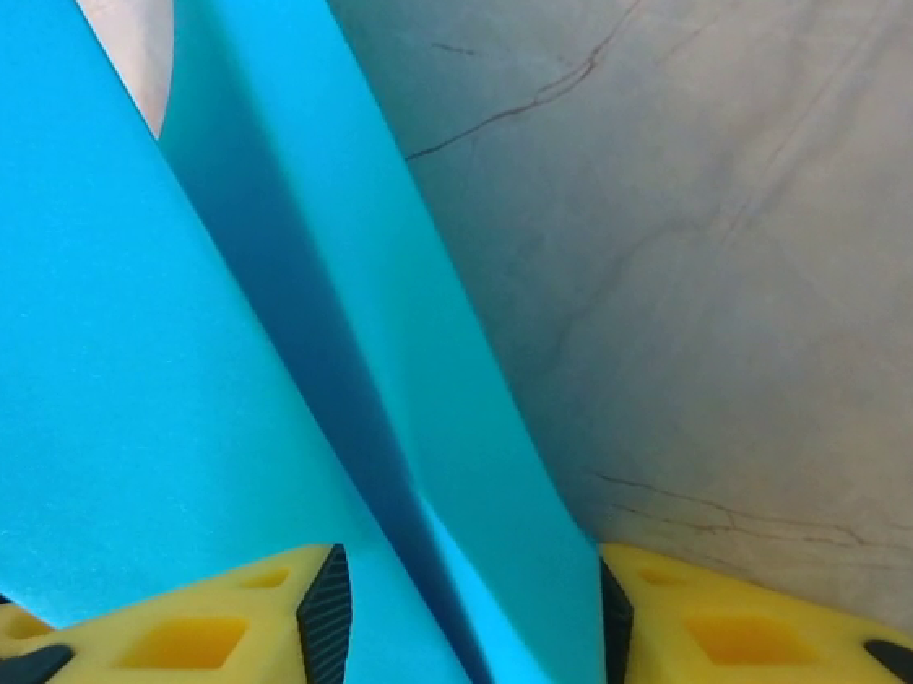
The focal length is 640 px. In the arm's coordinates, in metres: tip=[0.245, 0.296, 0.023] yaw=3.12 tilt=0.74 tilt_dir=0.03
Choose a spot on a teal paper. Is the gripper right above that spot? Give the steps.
Teal paper: pixel (285, 158)
Spot straight below the gripper: (462, 576)
Offset right in the picture ≈ -0.030 m
Offset up in the picture ≈ 0.056 m
Picture right, in the arm's axes = (cos(yaw), sin(yaw)) = (cos(3.12), sin(3.12)) = (-1.000, 0.022)
Picture up, in the arm's axes = (-sin(yaw), cos(yaw)) = (-0.022, -1.000)
Move = offset right × picture right + offset up × picture up = -0.030 × (-1.000, 0.022) + 0.056 × (-0.022, -1.000) = (0.029, -0.057) m
New position = tip + move = (0.245, 0.296) + (0.029, -0.057) = (0.274, 0.239) m
Length of the move = √(0.029² + (-0.057)²) = 0.064 m
Lined up (within 0.02 m)? 0.064 ≥ 0.02, so no
